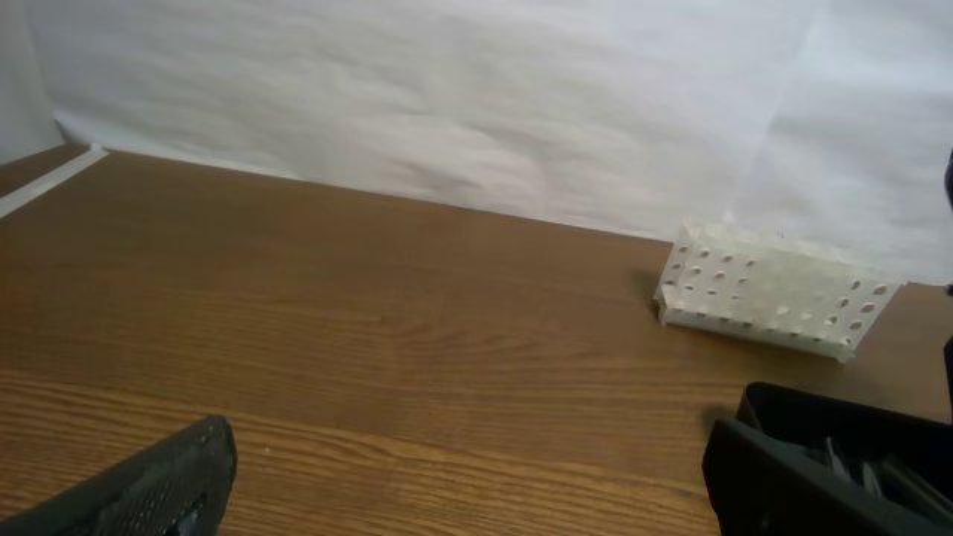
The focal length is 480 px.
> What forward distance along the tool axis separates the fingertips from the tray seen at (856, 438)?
Roughly 198 millimetres ahead of the tips.
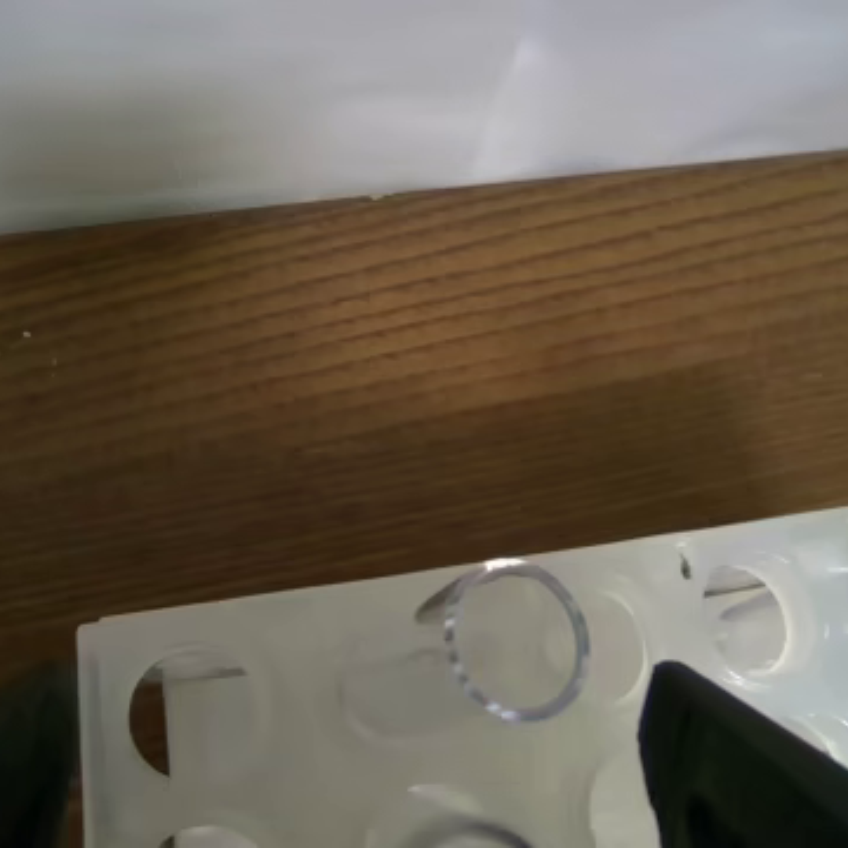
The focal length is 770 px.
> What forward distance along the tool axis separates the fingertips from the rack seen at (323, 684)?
Roughly 12 millimetres ahead of the tips.
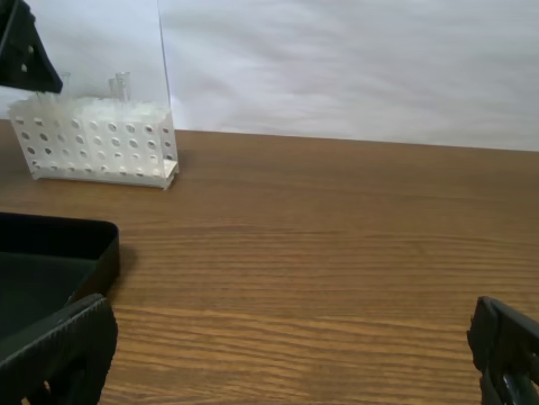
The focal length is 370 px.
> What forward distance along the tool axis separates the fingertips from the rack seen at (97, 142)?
Roughly 345 millimetres ahead of the tips.
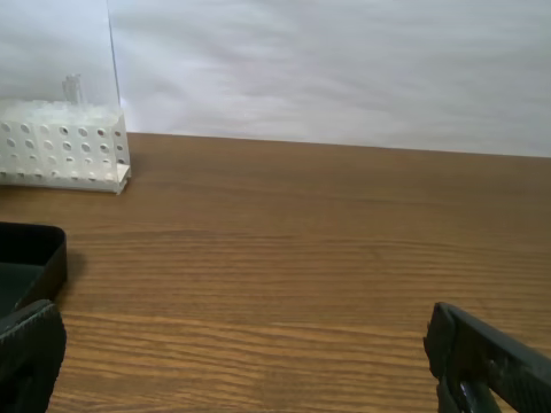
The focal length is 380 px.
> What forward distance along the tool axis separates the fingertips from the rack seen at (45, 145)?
Roughly 346 millimetres ahead of the tips.
